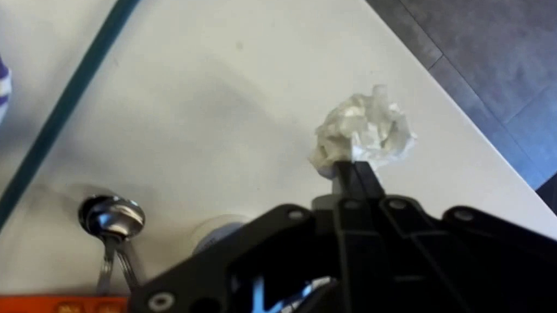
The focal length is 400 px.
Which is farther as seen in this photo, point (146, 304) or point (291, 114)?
point (291, 114)

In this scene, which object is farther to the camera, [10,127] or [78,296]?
[78,296]

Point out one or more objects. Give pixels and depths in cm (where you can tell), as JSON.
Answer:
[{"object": "blue-green cable", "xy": [73, 88]}, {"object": "crumpled white napkin", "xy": [367, 126], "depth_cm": 17.0}]

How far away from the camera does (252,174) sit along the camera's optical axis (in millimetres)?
289

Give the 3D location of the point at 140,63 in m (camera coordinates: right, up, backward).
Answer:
(-0.080, 0.053, -0.228)

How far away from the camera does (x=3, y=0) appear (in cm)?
19.4

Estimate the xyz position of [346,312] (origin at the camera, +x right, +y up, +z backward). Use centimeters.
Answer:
(1.3, -2.9, -7.6)

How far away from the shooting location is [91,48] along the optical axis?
213 millimetres

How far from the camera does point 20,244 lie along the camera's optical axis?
273 mm

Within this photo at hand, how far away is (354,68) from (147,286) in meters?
0.210

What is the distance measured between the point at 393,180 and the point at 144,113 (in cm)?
20.0

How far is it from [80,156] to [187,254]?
11.4 cm

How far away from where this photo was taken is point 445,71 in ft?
3.958

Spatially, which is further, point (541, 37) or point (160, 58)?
point (541, 37)

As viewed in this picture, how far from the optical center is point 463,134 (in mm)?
320

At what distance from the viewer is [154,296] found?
8.7 cm

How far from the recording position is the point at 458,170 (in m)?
0.340

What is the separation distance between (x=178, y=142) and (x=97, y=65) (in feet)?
0.225
